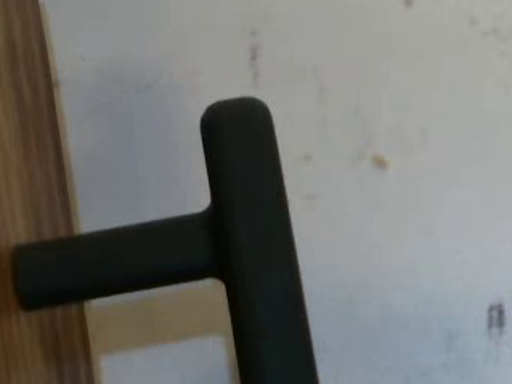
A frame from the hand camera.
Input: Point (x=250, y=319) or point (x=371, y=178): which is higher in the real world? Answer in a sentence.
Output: Point (x=250, y=319) is higher.
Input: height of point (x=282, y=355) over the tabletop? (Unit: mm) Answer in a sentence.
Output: Its height is 71mm.
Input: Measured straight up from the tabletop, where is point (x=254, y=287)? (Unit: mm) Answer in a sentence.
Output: It's 72mm up.
